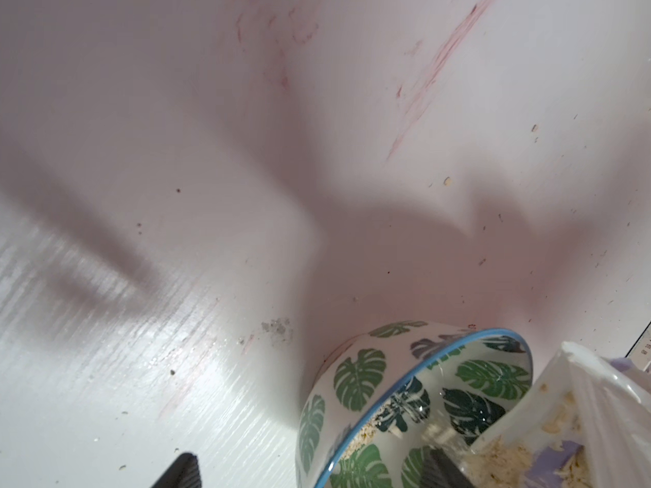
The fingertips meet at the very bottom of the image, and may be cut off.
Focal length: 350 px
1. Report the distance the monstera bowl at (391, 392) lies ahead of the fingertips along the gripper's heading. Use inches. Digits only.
0.6
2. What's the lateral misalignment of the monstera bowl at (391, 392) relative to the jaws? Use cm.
2.5 right
